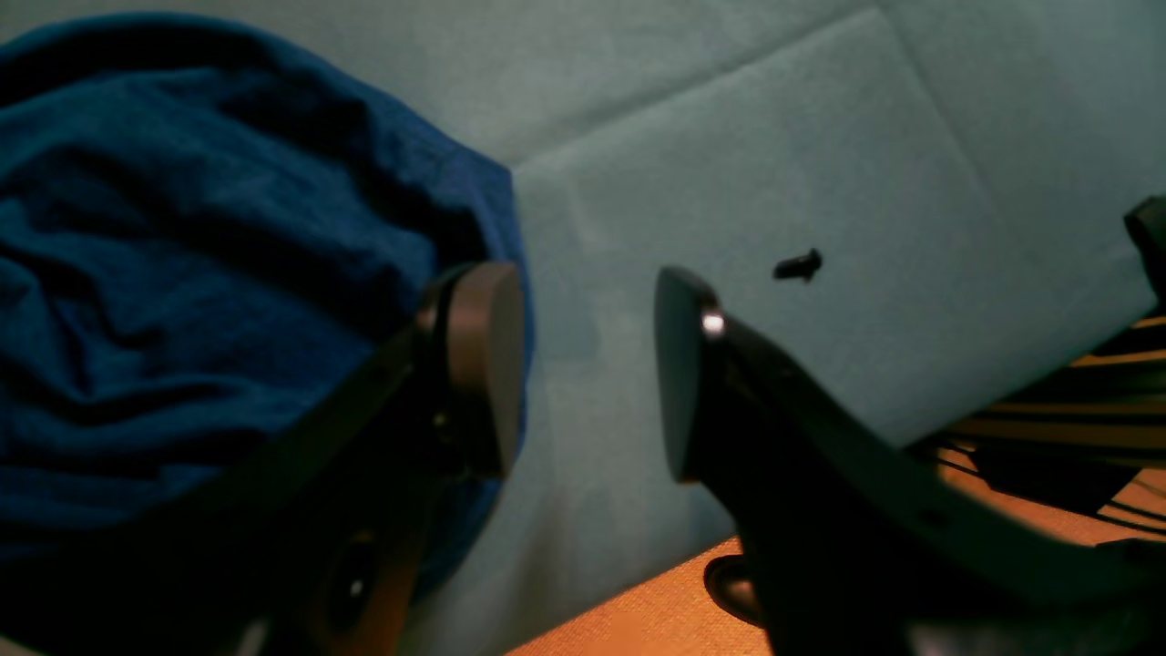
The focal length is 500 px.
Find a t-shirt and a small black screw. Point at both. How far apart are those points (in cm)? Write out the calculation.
T-shirt: at (183, 274), depth ≈ 18.2 cm
Small black screw: at (798, 266), depth ≈ 19.8 cm
Offset in the image plane ≈ 23.2 cm
Depth offset = 19.8 − 18.2 = 1.6 cm
Total distance = √(offset in the image plane² + depth offset²) = √(23.2² + 1.6²) = 23.3 cm
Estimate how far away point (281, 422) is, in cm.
16.9
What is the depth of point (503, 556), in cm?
17.6
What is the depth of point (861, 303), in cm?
19.8
